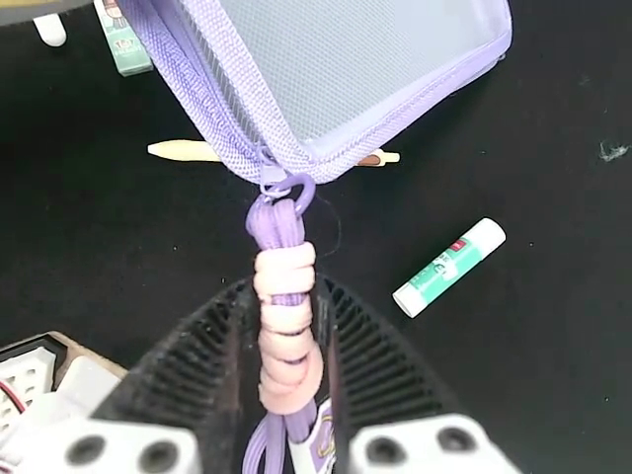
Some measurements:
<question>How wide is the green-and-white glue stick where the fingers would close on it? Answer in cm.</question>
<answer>2.1 cm</answer>
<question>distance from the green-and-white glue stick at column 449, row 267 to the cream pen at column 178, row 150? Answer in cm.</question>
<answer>18.7 cm</answer>
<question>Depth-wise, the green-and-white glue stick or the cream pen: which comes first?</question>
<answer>the cream pen</answer>
